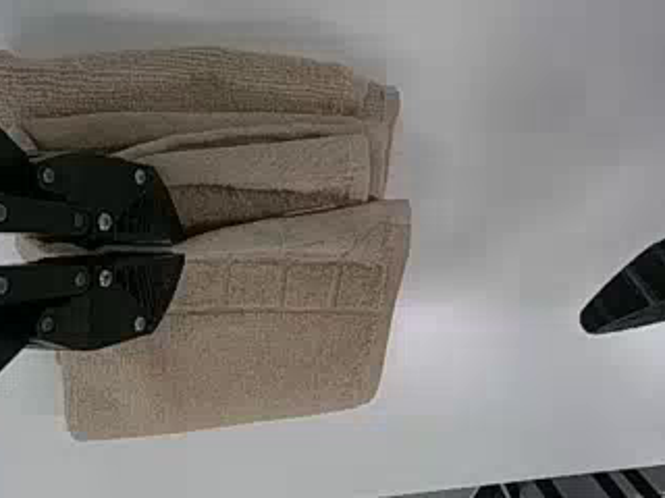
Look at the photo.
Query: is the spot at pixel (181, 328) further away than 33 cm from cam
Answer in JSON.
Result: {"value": false}
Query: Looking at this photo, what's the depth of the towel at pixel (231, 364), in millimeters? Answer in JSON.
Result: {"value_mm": 251}
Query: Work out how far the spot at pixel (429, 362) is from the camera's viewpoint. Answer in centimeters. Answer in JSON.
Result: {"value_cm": 36}
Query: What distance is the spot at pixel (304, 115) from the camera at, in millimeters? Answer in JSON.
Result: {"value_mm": 219}
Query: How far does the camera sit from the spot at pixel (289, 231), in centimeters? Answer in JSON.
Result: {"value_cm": 23}
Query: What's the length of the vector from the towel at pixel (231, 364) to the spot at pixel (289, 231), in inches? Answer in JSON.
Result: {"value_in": 3}
